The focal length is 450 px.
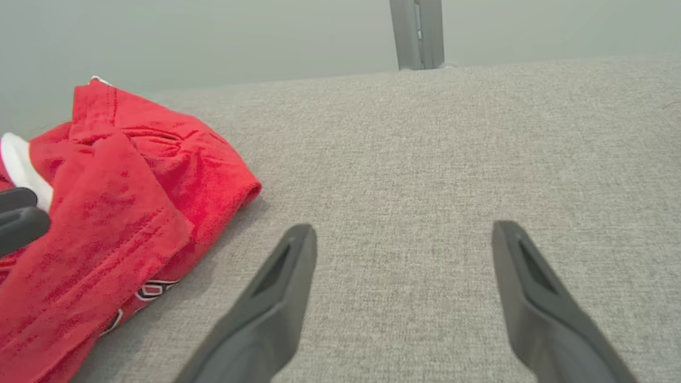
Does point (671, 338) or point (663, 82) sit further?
point (663, 82)

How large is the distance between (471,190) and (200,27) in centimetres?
63.0

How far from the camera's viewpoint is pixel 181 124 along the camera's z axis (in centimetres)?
27.3

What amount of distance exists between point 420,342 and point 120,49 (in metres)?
0.782

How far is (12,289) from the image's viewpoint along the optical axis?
17.2 centimetres

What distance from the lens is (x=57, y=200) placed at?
202mm

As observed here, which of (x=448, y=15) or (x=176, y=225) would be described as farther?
(x=448, y=15)

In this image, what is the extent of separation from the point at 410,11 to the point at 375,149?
1.474 feet

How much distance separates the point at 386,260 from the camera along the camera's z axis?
0.661ft

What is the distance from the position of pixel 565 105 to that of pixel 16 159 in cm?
31.3

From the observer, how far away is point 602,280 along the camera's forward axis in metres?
0.170

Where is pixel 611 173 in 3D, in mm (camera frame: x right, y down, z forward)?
(140, -9, 217)

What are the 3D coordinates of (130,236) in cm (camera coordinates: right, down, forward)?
(-8.7, 1.9, 19.5)

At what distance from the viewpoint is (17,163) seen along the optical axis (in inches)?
8.96

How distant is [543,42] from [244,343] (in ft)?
2.247

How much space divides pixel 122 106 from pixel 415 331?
0.282 meters

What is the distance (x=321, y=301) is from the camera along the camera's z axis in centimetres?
19.2

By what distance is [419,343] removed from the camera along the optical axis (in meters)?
0.167

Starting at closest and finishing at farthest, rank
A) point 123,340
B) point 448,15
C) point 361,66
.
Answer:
1. point 123,340
2. point 448,15
3. point 361,66

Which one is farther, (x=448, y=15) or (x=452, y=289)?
(x=448, y=15)

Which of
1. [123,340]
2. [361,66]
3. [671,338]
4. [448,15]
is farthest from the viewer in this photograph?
[361,66]

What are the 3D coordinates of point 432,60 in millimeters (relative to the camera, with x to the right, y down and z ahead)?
(144, -205, 689)

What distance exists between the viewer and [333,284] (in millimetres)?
198
